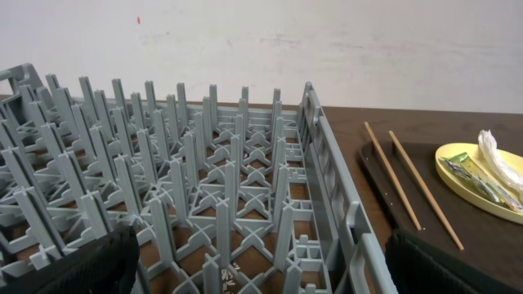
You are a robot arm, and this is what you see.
Suppose the wooden chopstick at [427, 193] gets nudged to the left in the picture; would it end up more centred? yes
Should a hand pushing the wooden chopstick at [427, 193] toward the gripper rest on its right side, camera's view? yes
